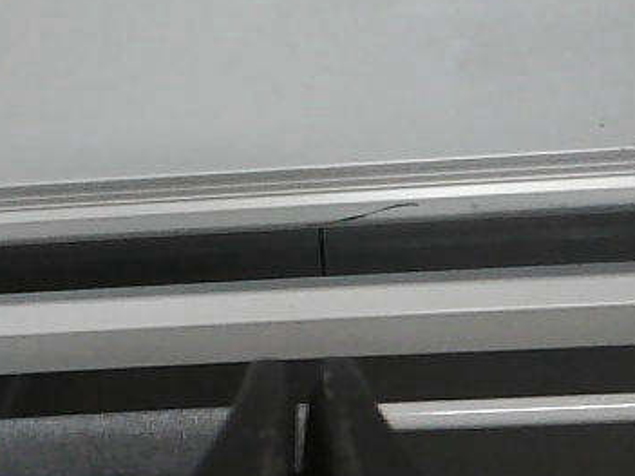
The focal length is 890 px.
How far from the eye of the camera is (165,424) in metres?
0.328

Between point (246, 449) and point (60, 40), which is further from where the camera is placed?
point (60, 40)

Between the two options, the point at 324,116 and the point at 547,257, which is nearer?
the point at 324,116

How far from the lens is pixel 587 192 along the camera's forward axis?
257 mm

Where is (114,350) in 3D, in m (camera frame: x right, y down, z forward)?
(-0.067, 0.037, 0.296)

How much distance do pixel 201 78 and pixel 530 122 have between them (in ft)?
0.301

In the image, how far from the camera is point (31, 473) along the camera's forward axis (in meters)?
0.336

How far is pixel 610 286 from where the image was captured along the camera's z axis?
0.287 m

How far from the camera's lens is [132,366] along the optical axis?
0.301 m

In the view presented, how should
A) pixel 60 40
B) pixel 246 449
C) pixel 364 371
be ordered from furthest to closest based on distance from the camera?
1. pixel 364 371
2. pixel 60 40
3. pixel 246 449

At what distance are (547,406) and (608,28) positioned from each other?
0.148m

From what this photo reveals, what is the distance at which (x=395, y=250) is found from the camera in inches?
11.11

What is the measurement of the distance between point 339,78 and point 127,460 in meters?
0.174

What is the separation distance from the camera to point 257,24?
228mm

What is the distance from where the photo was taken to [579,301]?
0.285 metres

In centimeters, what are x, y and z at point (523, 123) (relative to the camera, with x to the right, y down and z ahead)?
(5.7, -3.2, 24.8)

